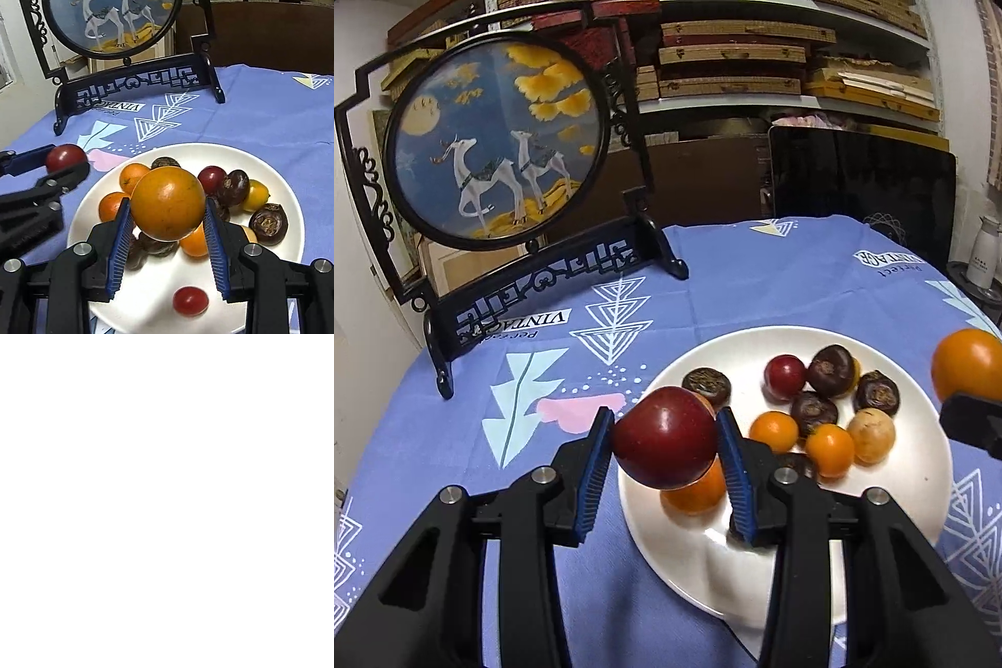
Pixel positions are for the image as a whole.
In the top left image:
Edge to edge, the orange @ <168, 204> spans 1.4in.
